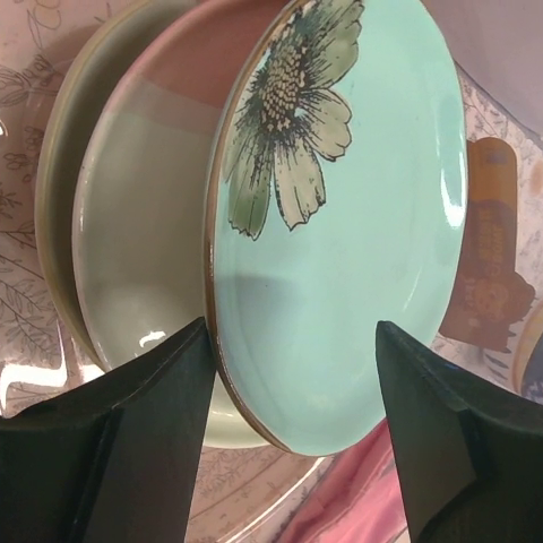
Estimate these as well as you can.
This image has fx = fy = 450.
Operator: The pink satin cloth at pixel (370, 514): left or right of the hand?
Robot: Right
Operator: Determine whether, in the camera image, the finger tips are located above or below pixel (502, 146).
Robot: Below
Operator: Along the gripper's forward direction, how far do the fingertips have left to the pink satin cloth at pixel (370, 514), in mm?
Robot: 14mm
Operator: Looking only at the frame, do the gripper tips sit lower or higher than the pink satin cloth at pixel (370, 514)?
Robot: Higher
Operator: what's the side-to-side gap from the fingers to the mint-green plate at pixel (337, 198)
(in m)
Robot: Right 0.016m
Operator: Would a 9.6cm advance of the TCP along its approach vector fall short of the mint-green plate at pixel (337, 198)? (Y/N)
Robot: N
